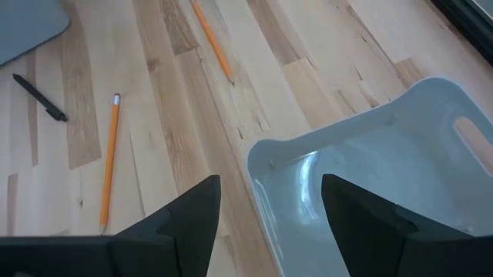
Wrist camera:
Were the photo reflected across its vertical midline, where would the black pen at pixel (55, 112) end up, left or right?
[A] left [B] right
B
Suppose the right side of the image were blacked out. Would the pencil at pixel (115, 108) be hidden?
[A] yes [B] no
B
